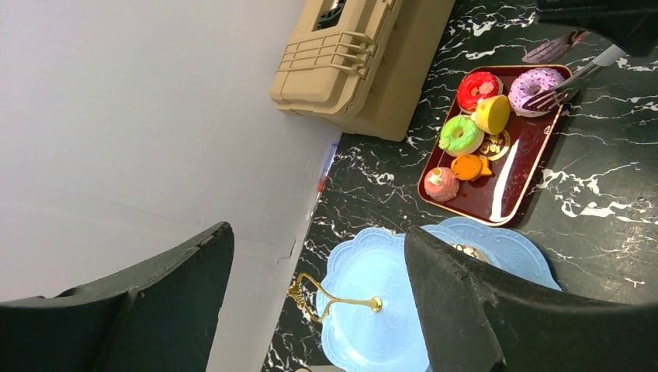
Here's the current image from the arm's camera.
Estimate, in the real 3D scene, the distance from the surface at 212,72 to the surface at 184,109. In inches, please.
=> 3.6in
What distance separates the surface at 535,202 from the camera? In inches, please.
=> 17.6in
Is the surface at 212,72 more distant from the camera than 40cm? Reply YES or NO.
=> YES
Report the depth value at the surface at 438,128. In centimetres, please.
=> 60.1cm
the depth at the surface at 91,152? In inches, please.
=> 22.5in
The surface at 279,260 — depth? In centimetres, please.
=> 80.4cm
